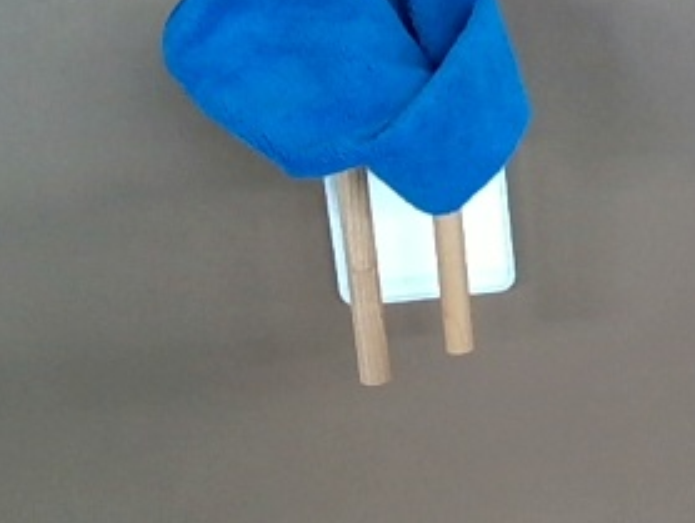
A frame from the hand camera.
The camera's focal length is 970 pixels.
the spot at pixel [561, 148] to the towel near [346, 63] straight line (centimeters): 21
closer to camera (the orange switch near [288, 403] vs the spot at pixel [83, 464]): not in view
